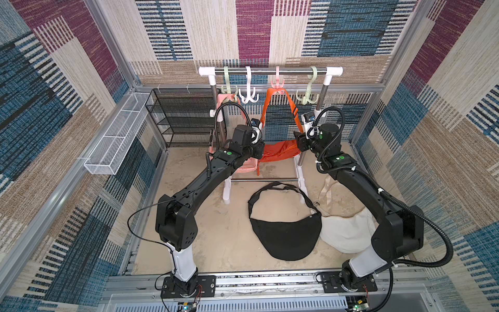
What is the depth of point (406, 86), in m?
0.83
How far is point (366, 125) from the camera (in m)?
1.13
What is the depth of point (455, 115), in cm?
63.2
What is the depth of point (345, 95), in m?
1.03
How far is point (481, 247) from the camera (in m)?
0.57
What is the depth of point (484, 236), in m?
0.57
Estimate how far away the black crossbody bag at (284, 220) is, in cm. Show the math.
Edge pixels: (255, 191), (312, 249)
True size ≈ 35.7 cm
Apparent size = sqrt((312 - 255)^2 + (249 - 191)^2) = 81 px
Focal length ≈ 200 px
Depth = focal length * true size / apparent size = 200 * 35.7 / 81 = 88.1 cm
